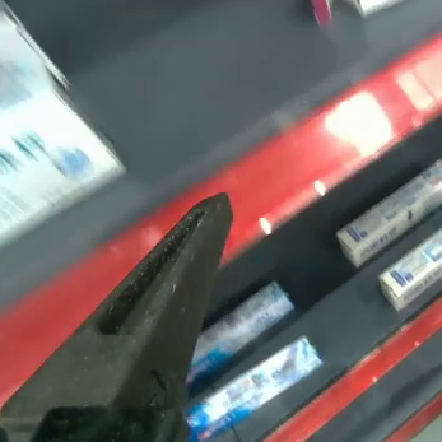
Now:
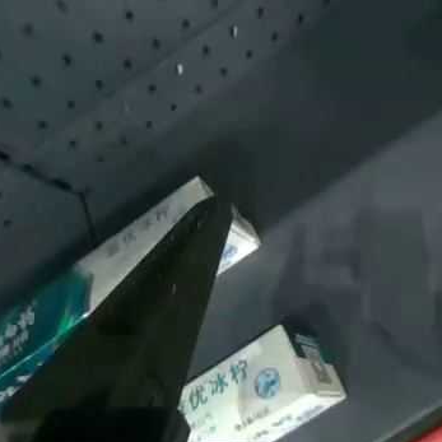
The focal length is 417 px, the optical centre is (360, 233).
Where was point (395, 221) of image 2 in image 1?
[201, 47]
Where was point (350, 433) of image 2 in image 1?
[127, 193]
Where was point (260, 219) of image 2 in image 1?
[75, 67]
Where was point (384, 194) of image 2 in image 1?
[194, 33]
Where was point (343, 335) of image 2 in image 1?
[136, 126]
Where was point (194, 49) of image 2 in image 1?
out of view
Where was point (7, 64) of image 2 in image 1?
out of view
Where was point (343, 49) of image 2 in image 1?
out of view
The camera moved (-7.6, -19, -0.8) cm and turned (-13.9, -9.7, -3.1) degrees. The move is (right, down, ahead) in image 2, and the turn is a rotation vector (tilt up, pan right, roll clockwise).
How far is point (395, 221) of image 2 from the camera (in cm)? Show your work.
In image 1: (201, 47)
Lens distortion: small
Without the rotation = (201, 47) rotated by (13.9, 9.7, 3.1) degrees = (274, -86)
Parallax in y = -86 − 221 = -307 px
Pixels from centre = -86 − 233 = -319 px
Depth = (focal length × move down − pixels from centre × move ahead) ÷ parallax = (417 × (-19) − (-319) × (-0.8)) ÷ (-307) = (-7923 − 255.2) ÷ (-307) = -8178.2 ÷ (-307) = 26.6 cm
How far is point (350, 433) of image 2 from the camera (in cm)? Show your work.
In image 1: (127, 193)
Lens distortion: small
Without the rotation = (127, 193) rotated by (13.9, 9.7, 3.1) degrees = (208, 83)
Parallax in y = 83 − 433 = -350 px
Pixels from centre = 83 − 233 = -150 px
Depth = (focal length × move down − pixels from centre × move ahead) ÷ parallax = (417 × (-19) − (-150) × (-0.8)) ÷ (-350) = (-7923 − 120) ÷ (-350) = -8043 ÷ (-350) = 23.0 cm
